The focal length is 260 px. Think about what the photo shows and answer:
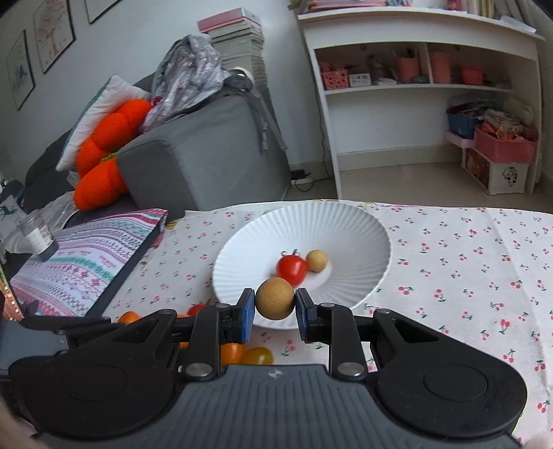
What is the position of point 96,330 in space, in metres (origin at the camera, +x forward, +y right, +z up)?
(0.152, -0.135, -0.072)

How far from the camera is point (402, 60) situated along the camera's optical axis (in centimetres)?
82.2

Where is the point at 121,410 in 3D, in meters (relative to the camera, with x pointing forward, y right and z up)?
(0.037, -0.032, -0.036)

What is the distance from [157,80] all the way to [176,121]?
1.758ft

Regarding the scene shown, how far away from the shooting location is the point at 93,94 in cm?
118.9

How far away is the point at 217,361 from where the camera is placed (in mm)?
61

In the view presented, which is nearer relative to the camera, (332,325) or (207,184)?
(332,325)

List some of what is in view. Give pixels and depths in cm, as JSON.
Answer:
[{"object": "tomato", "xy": [291, 269], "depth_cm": 29.3}, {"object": "patterned box", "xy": [80, 255], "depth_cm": 40.4}, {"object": "white shelf", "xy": [425, 103], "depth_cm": 100.9}, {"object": "longan", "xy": [316, 260], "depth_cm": 30.3}]

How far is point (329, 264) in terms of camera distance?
31.6 centimetres

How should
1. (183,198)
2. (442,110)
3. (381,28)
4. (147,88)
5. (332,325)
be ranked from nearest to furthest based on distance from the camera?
(332,325) < (183,198) < (381,28) < (147,88) < (442,110)

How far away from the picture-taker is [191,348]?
66 millimetres

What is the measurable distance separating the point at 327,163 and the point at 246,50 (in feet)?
2.038

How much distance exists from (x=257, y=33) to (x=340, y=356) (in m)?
1.187

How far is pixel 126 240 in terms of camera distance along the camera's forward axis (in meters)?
0.451

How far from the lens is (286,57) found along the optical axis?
0.992 meters

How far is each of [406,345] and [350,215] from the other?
28.9 centimetres

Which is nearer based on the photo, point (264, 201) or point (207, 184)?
point (207, 184)

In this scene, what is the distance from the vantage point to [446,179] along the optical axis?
1.021 meters
